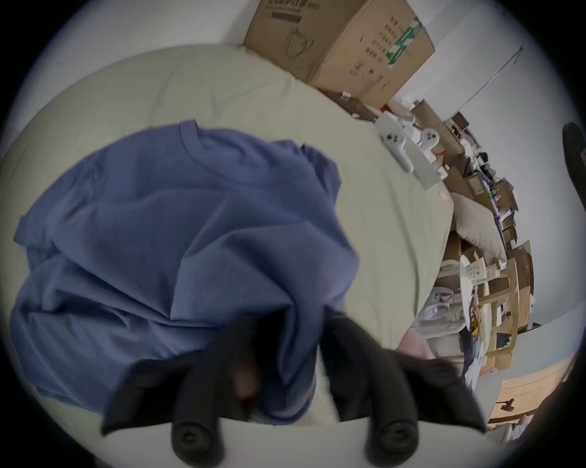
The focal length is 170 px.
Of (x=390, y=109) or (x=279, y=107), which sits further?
(x=390, y=109)

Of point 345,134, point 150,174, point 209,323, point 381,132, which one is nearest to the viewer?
point 209,323

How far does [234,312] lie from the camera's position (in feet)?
0.350

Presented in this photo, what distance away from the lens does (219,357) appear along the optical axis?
0.182ft

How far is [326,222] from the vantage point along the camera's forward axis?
163mm

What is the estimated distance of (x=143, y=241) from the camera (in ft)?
0.349

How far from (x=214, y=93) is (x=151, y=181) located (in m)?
0.218

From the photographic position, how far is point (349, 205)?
0.723ft

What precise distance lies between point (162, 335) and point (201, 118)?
25.4cm

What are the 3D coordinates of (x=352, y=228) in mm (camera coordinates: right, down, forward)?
(72, -8, 205)

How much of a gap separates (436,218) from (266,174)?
1.521ft

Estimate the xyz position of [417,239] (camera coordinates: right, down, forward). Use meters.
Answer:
(0.231, 0.008, 0.271)

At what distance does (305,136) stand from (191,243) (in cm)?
23.1

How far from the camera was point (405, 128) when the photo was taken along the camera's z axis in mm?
403

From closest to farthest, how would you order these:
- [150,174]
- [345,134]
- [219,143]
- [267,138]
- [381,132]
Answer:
[150,174], [219,143], [267,138], [345,134], [381,132]

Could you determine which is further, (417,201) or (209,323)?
(417,201)

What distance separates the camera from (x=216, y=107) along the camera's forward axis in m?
0.202

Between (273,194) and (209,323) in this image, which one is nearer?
(209,323)

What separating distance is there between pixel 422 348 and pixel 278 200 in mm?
289

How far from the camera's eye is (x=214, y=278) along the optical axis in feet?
0.370

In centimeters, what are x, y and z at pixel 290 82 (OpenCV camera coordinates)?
(-0.7, -41.3, 35.1)

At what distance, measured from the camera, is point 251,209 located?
14.6 centimetres

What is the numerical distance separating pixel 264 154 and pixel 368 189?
0.173 m
